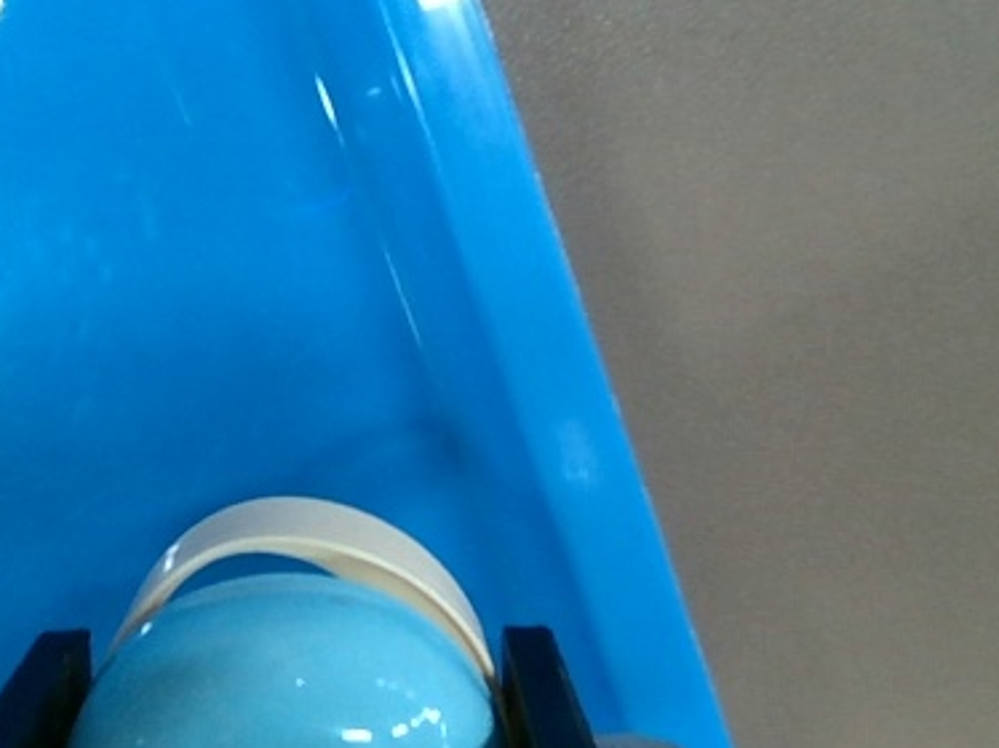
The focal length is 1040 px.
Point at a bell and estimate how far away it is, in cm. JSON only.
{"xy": [287, 743], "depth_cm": 11.9}
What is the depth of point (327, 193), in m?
0.18
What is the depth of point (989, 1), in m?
0.18
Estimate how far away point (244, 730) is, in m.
0.12
